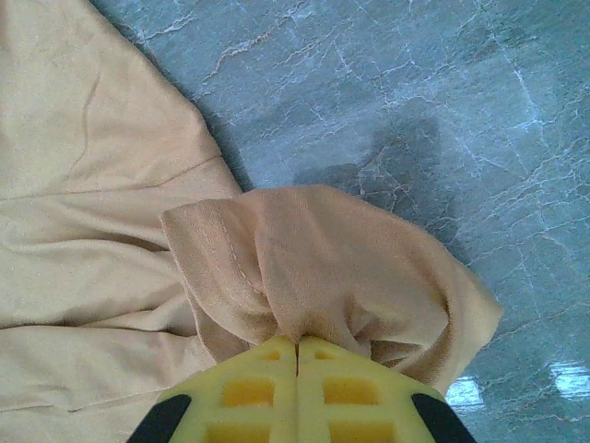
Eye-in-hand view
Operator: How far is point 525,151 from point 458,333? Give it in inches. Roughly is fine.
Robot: 3
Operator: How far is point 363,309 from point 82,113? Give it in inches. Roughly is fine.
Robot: 7
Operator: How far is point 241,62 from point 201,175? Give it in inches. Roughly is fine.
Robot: 2
